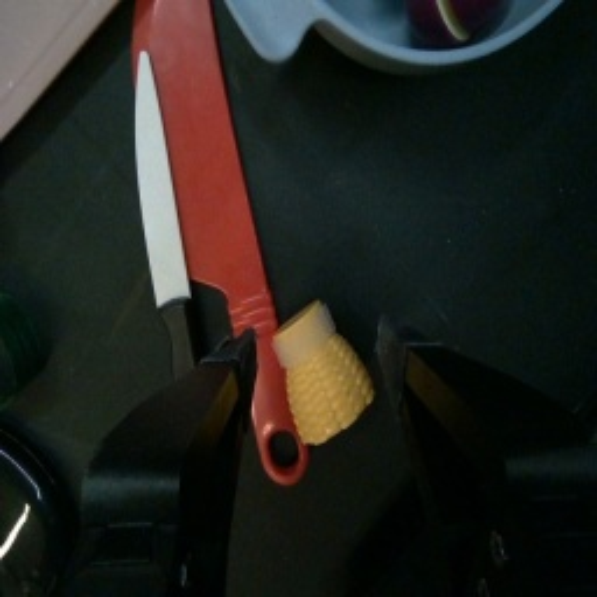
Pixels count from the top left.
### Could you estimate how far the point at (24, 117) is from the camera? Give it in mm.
Roughly 149 mm

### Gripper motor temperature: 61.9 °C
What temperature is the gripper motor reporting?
The gripper motor is reporting 61.9 °C.

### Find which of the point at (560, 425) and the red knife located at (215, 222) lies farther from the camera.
The red knife located at (215, 222)

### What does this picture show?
A gripper is over a dark surface with a red knife, a white-bladed knife, a yellow piece of toy corn and part of a grey bowl.

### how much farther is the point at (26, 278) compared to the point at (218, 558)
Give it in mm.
Roughly 61 mm

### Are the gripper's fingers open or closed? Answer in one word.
Open

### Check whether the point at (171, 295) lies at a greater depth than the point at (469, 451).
Yes

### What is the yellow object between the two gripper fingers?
A piece of toy corn

